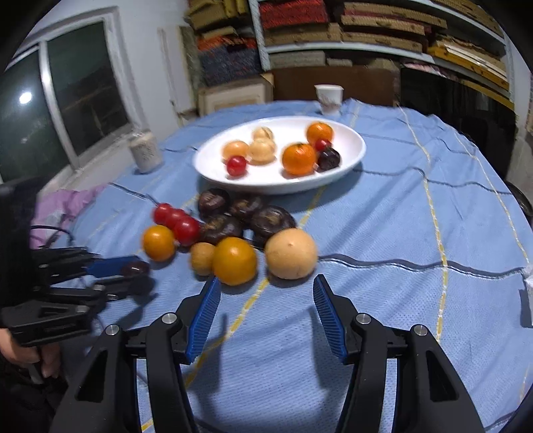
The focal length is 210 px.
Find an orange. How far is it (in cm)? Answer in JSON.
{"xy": [234, 257], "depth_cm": 14.8}
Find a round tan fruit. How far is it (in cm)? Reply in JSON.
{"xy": [291, 254], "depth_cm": 14.4}
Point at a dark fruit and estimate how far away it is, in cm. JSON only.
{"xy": [328, 158], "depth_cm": 24.2}
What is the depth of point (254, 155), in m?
0.284
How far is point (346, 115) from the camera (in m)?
0.478
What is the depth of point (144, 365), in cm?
11.2
